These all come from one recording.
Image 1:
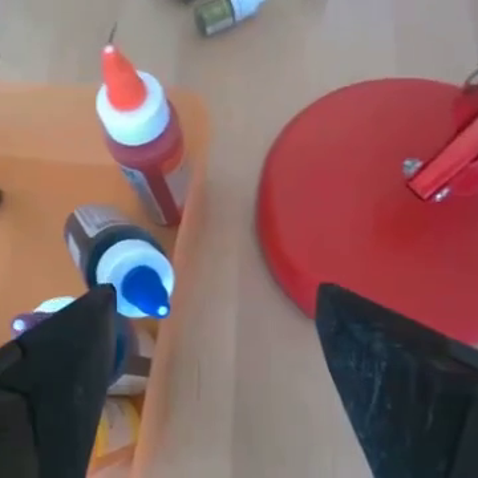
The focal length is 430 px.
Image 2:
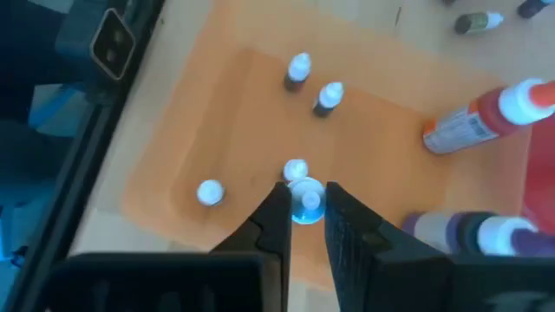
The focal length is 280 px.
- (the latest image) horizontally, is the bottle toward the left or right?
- Right
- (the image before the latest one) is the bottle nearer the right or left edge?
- Left
